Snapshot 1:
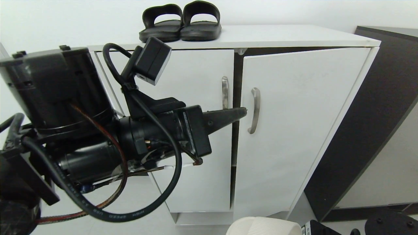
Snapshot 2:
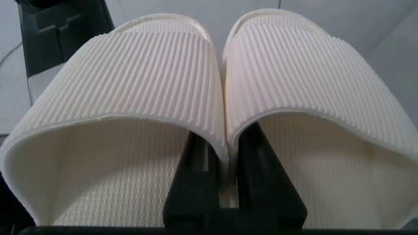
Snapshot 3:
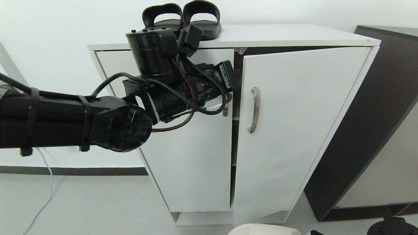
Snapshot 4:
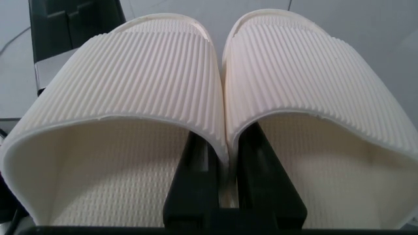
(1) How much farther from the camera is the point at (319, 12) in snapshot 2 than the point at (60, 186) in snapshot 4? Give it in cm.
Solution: 36.1 centimeters
